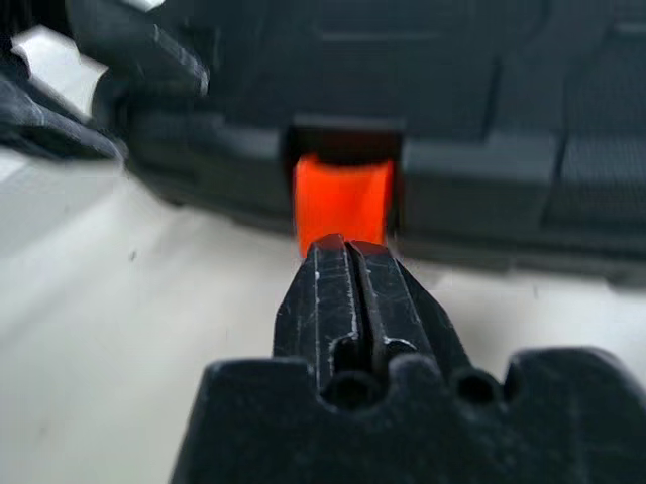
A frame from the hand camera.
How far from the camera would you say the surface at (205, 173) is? Close to 0.150 meters.
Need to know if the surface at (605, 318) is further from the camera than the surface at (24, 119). yes
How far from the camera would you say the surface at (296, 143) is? The camera is 0.131 meters from the surface at (296, 143).
